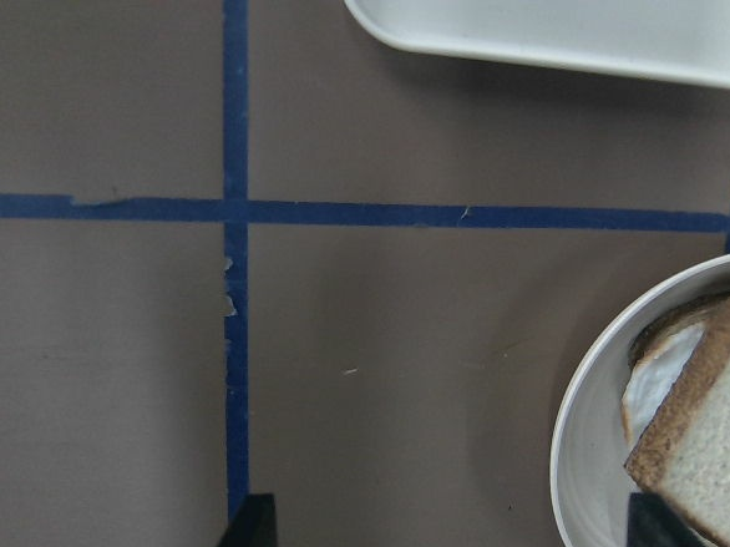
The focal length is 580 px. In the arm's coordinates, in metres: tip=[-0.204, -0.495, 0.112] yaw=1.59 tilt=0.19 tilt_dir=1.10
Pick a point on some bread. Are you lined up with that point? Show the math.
Bread: at (715, 451)
Spot straight below the gripper: (388, 374)
Offset right in the image ≈ 0.137 m
Offset up in the image ≈ -0.030 m
Image right, in the arm's axes = (cos(yaw), sin(yaw)) = (cos(1.59), sin(1.59)) = (-0.019, 1.000)
Image up, in the arm's axes = (-sin(yaw), cos(yaw)) = (-1.000, -0.019)
Move = offset right * image right + offset up * image up = 0.137 * (-0.019, 1.000) + (-0.030) * (-1.000, -0.019) = (0.027, 0.138) m
Target = tip + move = (-0.204, -0.495) + (0.027, 0.138) = (-0.177, -0.357) m
Distance to move = sqrt(0.027^2 + 0.138^2) = 0.141 m
Lined up (within 0.02 m)? 0.141 >= 0.02, so no
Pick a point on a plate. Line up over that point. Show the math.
Plate: at (591, 485)
Spot straight below the gripper: (388, 374)
Offset right in the image ≈ 0.101 m
Offset up in the image ≈ -0.063 m
Image right, in the arm's axes = (cos(yaw), sin(yaw)) = (cos(1.59), sin(1.59)) = (-0.019, 1.000)
Image up, in the arm's axes = (-sin(yaw), cos(yaw)) = (-1.000, -0.019)
Move = offset right * image right + offset up * image up = 0.101 * (-0.019, 1.000) + (-0.063) * (-1.000, -0.019) = (0.061, 0.102) m
Target = tip + move = (-0.204, -0.495) + (0.061, 0.102) = (-0.143, -0.393) m
Distance to move = sqrt(0.061^2 + 0.102^2) = 0.119 m
Lined up before moving (within 0.02 m)? 0.119 >= 0.02, so no
